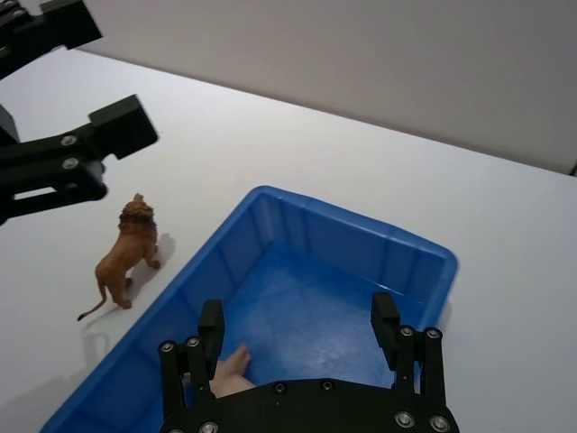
d(the blue box at [352, 221], the reddish-brown lion at [127, 248]) (centimetres) = 20.3
the reddish-brown lion at [127, 248] range from camera (centimetres) = 32.3
the spot at [300, 137] or the blue box at [352, 221] farther away = spot at [300, 137]
measured depth of the spot at [318, 155] (centimetres) = 45.0
the spot at [390, 241] / the spot at [540, 22] distance (centimetres) = 25.3
